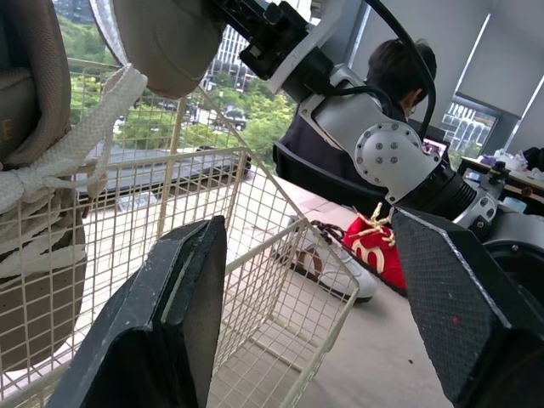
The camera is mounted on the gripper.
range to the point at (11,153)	12.8 centimeters
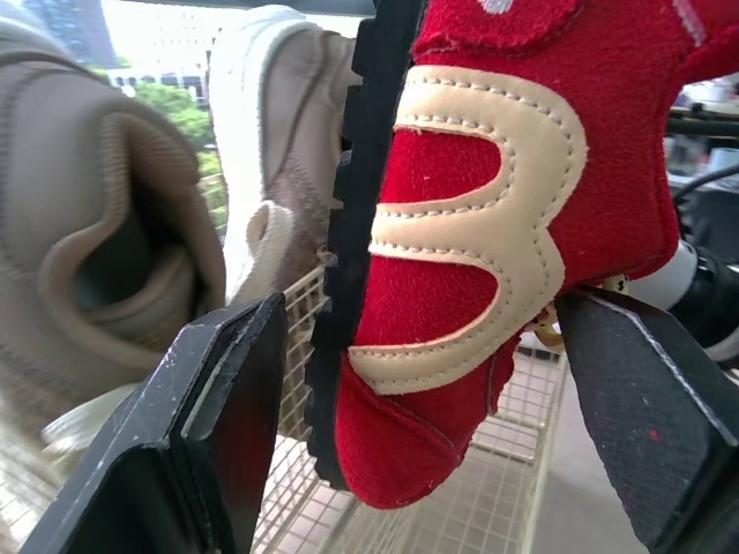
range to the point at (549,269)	8.0 centimeters
